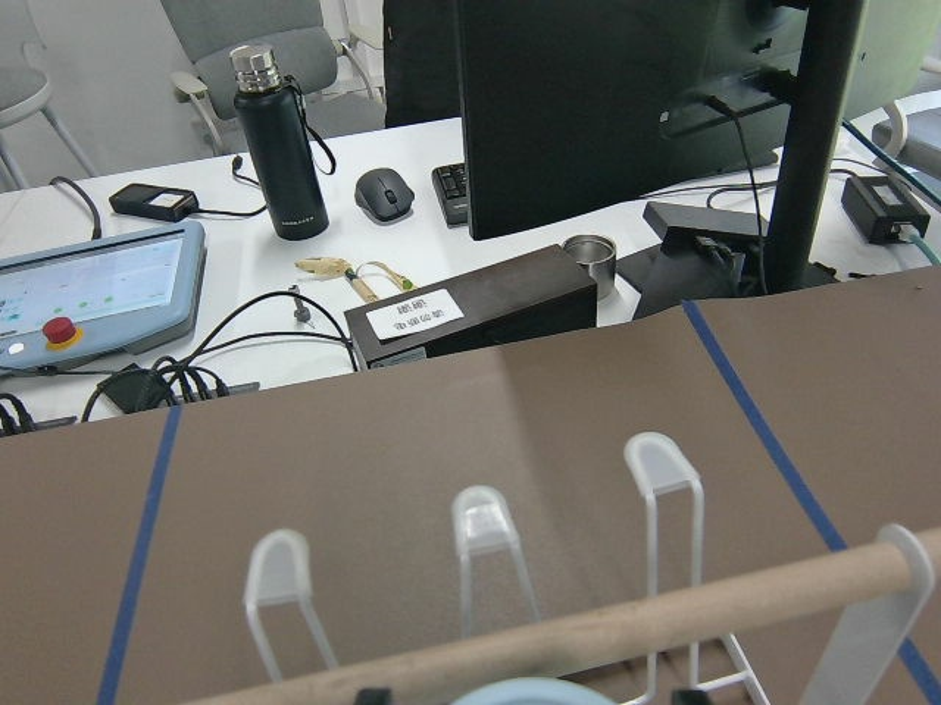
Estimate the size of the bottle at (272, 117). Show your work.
True size ≈ 22.7 cm
Edges: (249, 45), (311, 235)
Apparent size = √((311 − 249)² + (235 − 45)²) = 200 px
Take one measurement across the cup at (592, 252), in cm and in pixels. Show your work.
True size ≈ 6.2 cm
Edges: (581, 235), (614, 283)
Apparent size = √((614 − 581)² + (283 − 235)²) = 58 px
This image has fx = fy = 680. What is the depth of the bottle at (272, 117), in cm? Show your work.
Distance = focal length × true size / apparent size = 680 × 22.7 / 200 = 77.2 cm
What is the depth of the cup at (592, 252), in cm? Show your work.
Distance = focal length × true size / apparent size = 680 × 6.2 / 58 = 72.7 cm
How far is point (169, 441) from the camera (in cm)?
48.3
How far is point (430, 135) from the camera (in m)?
1.065
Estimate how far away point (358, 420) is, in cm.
48.1
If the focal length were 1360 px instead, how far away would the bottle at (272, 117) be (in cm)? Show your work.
Distance = focal length × true size / apparent size = 1360 × 22.7 / 200 = 154.4 cm
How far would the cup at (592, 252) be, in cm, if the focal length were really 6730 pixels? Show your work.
Distance = focal length × true size / apparent size = 6730 × 6.2 / 58 = 719.4 cm
